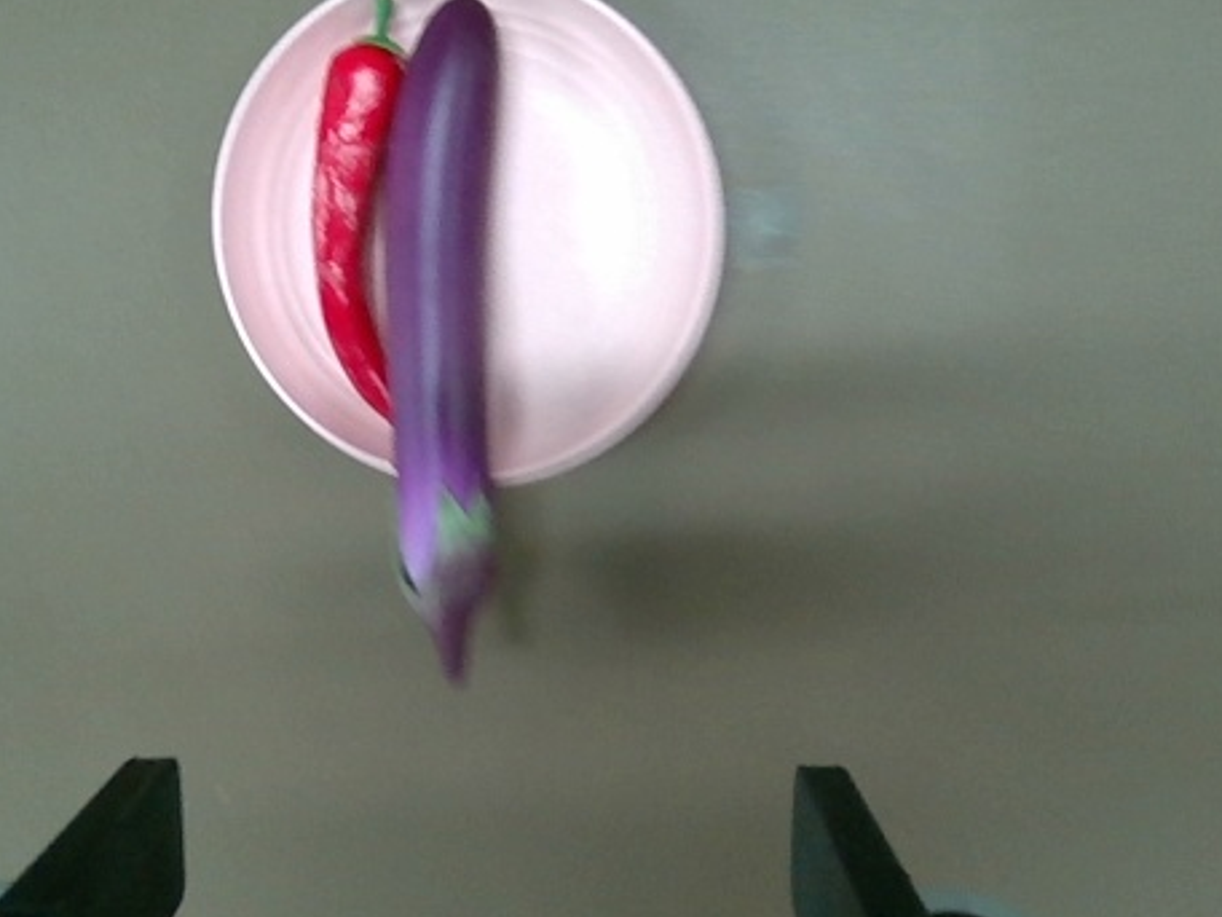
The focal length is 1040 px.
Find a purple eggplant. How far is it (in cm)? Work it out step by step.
Pixel: (446, 113)
Edges: (438, 650), (441, 6)
Size in the image = √((441 - 438)² + (650 - 6)²) = 644 px
Actual size ≈ 23.6 cm
Distance = focal length × actual size / size in the image = 1040 × 23.6 / 644 = 38.1 cm
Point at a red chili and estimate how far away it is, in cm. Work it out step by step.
Pixel: (363, 84)
Edges: (349, 380), (362, 40)
Size in the image = √((362 - 349)² + (380 - 40)²) = 340 px
Actual size ≈ 13.1 cm
Distance = focal length × actual size / size in the image = 1040 × 13.1 / 340 = 40.1 cm
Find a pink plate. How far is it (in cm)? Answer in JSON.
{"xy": [606, 213], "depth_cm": 40.6}
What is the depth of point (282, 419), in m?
0.44
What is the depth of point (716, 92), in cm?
39.8
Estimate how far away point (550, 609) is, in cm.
43.5
